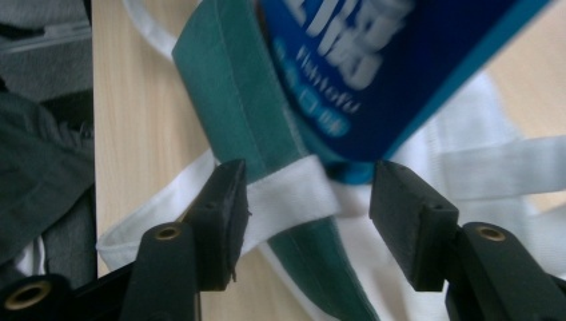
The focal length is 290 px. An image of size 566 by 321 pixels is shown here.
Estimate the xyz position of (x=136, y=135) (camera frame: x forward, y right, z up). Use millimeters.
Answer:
(241, -121, 20)

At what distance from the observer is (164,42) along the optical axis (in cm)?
26.3

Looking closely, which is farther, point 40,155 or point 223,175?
point 40,155

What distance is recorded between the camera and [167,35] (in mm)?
267

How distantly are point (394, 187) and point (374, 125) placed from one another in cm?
7.3

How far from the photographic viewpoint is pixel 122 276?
0.065 metres

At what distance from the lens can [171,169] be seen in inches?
8.99

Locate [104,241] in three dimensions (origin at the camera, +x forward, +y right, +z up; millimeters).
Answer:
(202, -124, -57)

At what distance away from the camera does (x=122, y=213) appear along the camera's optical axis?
0.214 metres

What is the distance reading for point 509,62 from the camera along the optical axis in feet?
0.905

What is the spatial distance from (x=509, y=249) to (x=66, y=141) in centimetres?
37.5

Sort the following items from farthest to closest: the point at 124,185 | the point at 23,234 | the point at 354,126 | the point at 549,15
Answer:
the point at 549,15
the point at 23,234
the point at 124,185
the point at 354,126

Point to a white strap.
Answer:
[294,197]

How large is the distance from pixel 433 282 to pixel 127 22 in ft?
1.129

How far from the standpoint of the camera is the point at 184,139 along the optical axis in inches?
9.42

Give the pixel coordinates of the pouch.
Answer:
[374,55]

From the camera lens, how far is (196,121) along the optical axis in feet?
0.810

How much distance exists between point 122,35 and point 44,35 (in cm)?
108.1

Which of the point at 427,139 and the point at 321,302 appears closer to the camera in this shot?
the point at 321,302
